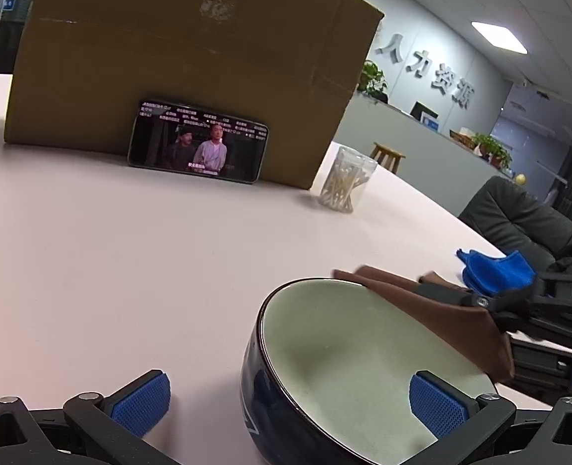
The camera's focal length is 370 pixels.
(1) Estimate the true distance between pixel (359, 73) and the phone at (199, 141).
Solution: 0.242 m
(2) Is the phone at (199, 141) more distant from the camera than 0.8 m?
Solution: No
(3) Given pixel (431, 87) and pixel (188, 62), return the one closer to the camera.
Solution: Pixel (188, 62)
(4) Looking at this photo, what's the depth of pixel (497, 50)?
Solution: 4.256 m
